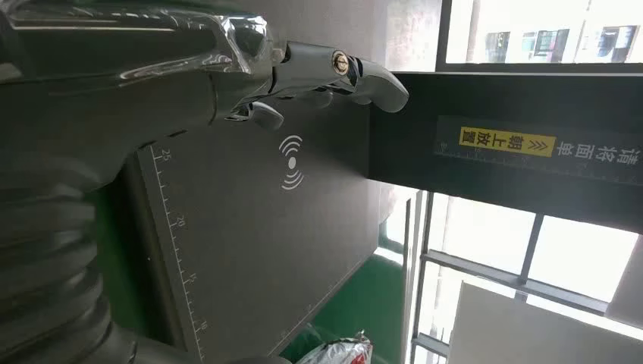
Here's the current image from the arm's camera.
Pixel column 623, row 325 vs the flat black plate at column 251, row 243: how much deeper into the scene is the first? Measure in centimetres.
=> 266.3 cm
